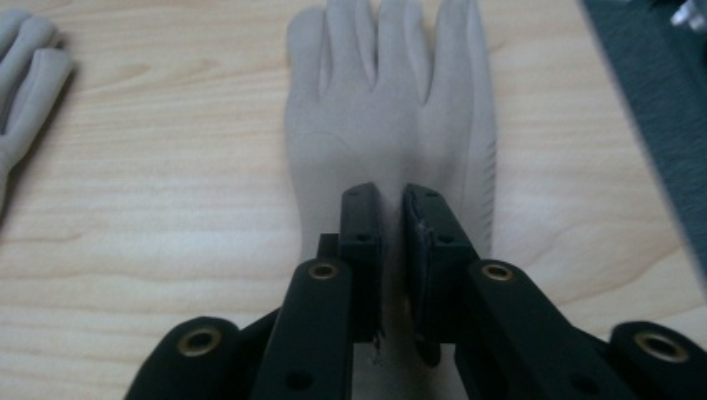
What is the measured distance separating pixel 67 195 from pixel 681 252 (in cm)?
23.8

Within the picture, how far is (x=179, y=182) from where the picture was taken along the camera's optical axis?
0.153 m

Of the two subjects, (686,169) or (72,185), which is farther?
(686,169)

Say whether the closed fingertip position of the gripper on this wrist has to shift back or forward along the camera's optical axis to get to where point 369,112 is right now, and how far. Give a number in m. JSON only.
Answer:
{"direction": "forward", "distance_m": 0.022}

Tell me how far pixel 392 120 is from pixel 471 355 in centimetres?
8.3

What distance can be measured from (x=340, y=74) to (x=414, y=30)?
39mm

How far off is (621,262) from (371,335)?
0.097m

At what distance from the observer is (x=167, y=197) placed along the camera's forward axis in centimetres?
15.0

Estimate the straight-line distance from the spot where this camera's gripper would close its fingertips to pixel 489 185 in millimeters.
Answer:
37

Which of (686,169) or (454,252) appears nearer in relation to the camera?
(454,252)

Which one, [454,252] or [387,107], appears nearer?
[454,252]

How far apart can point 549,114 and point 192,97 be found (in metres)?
0.163

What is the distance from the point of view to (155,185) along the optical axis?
153mm

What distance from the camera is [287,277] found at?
130mm

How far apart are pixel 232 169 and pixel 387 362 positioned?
0.340 ft

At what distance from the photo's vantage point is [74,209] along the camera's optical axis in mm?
152

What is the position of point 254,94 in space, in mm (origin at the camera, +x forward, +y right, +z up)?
(173, -47, 50)

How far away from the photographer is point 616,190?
0.134 m

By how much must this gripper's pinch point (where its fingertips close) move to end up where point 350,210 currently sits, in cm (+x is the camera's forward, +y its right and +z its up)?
(-2.4, -0.9, 0.4)

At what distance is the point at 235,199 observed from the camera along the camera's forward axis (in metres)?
0.147

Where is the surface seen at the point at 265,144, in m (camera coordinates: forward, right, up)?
(0.158, -0.038, 0.024)

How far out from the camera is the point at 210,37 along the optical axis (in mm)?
195

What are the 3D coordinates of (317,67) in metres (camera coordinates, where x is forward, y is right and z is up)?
(0.165, -0.016, 0.060)

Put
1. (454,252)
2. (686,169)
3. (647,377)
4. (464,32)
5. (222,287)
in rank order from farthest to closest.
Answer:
(686,169) > (464,32) > (222,287) > (454,252) > (647,377)

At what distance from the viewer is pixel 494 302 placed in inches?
2.44

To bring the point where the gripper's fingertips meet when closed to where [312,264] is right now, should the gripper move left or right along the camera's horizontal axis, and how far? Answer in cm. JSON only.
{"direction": "left", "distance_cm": 1.7}

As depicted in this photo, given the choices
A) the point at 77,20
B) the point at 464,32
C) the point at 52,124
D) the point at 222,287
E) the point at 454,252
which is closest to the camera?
the point at 454,252
